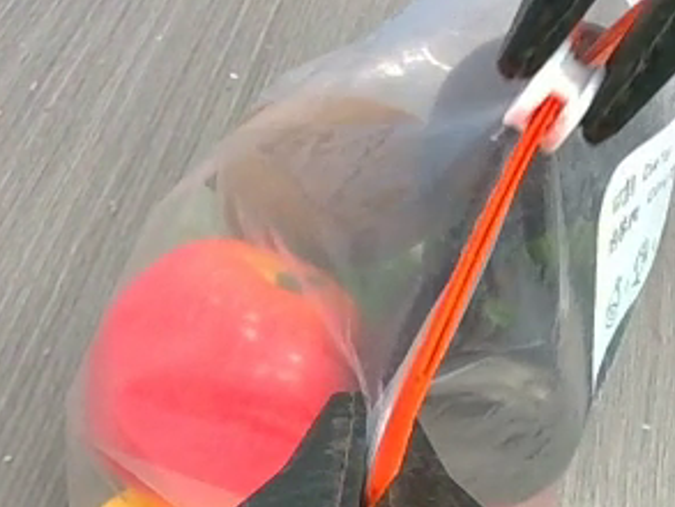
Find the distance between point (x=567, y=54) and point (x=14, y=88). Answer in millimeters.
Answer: ~341 millimetres
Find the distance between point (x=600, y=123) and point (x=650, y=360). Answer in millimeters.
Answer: ~275 millimetres
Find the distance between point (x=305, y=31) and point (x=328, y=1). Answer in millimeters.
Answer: ~26 millimetres
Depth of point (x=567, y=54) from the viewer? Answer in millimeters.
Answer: ~134 millimetres
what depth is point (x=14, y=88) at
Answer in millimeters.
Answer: ~421 millimetres
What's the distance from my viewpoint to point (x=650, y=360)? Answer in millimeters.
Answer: ~384 millimetres
